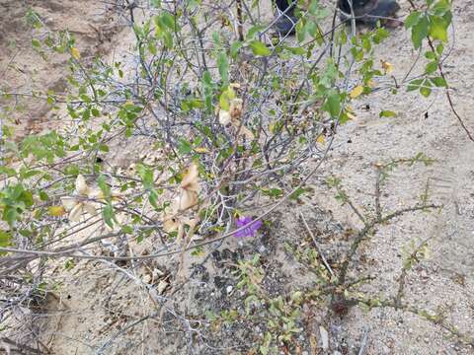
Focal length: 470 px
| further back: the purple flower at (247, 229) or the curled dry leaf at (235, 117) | the purple flower |
